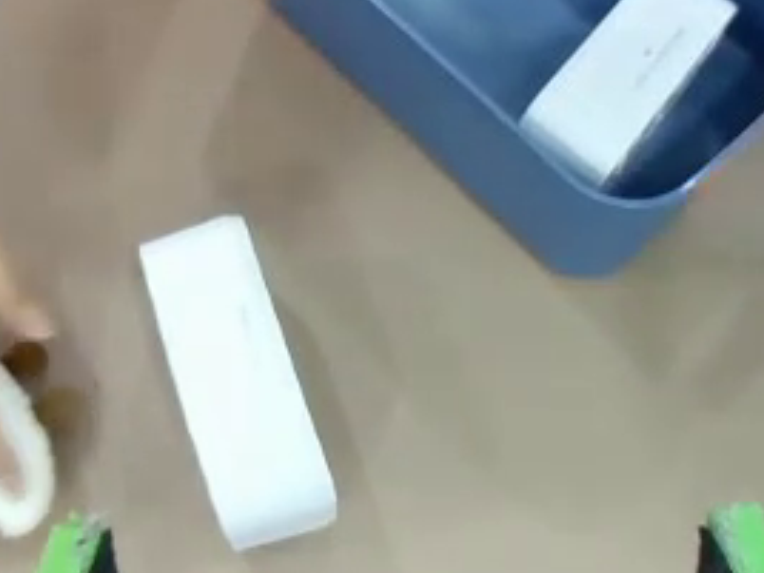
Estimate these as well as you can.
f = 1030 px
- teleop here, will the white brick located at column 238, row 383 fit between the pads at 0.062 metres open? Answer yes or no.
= Yes.
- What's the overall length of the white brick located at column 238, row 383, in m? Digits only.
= 0.136
